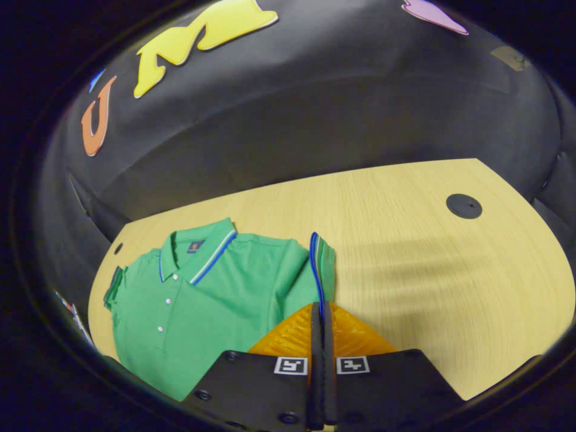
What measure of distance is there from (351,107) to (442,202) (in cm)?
20.5

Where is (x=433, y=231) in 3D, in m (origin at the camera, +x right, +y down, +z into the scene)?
(0.160, 0.019, 0.168)

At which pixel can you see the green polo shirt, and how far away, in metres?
(200, 300), 0.196 metres

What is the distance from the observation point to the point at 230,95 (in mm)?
238

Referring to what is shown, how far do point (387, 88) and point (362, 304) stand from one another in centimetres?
31.9

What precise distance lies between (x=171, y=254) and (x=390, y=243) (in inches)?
12.99

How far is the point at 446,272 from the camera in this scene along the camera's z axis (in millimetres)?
128

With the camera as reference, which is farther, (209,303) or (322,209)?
(322,209)

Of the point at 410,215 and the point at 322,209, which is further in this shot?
the point at 322,209

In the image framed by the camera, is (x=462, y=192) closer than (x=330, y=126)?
Yes

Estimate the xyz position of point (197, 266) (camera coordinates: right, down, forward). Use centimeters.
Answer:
(-13.1, 7.8, 24.2)

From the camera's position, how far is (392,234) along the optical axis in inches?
7.39

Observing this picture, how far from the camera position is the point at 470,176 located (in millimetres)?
206

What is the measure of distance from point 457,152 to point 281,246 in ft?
1.222

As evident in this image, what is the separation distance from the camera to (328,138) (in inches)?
11.16

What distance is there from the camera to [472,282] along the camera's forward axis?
0.105 meters

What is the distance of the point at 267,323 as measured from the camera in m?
0.151

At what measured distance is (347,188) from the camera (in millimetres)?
280
